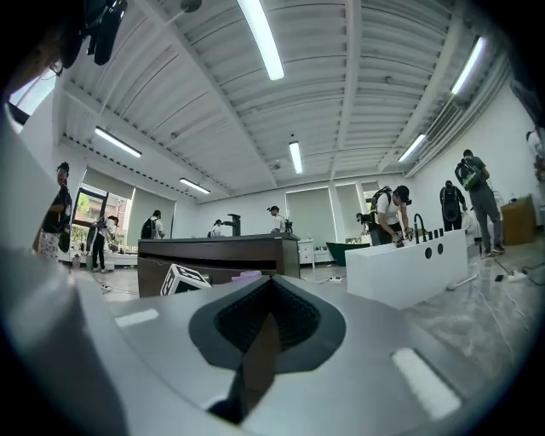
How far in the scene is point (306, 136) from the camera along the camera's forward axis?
2558 millimetres

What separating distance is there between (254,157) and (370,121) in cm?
283.7

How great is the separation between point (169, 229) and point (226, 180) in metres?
2.920

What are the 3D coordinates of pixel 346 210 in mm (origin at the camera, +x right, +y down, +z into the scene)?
(2515, -22, 4009)

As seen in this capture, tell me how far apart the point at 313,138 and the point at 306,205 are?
7.541ft

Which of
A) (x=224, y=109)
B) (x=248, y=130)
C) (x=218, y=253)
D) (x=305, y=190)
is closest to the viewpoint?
(x=218, y=253)

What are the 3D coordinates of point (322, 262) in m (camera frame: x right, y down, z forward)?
(1.569, 1.590, 3.696)

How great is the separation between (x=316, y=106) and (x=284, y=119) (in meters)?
0.624

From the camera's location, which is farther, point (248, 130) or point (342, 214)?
point (342, 214)

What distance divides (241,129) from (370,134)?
114.46 inches

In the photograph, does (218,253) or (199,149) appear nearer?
(218,253)

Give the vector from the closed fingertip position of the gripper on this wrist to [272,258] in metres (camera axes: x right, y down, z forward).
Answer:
(0.008, 0.060, 0.192)

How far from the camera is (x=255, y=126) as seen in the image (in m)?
2.236

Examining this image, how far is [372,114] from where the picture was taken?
1.811 meters

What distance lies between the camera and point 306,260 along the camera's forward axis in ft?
11.090

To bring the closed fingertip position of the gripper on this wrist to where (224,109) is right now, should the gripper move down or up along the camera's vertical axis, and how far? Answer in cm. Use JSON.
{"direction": "up", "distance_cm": 163.2}

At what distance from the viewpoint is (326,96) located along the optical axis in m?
1.624

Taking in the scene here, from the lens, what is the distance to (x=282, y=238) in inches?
12.07

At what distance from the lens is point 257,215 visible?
4.650m

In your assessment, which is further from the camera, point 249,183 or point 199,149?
point 249,183

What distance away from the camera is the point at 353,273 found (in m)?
1.204

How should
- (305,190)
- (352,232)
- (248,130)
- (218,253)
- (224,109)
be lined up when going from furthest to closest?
1. (305,190)
2. (352,232)
3. (248,130)
4. (224,109)
5. (218,253)

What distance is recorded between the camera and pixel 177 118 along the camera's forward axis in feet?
5.711

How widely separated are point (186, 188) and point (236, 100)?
397.7cm

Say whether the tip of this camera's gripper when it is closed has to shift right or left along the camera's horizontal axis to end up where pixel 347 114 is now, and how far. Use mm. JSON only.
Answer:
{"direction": "right", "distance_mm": 1357}

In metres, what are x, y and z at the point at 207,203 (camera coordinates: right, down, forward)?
(-2.765, -0.359, 5.223)

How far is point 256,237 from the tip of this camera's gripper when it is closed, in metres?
0.218
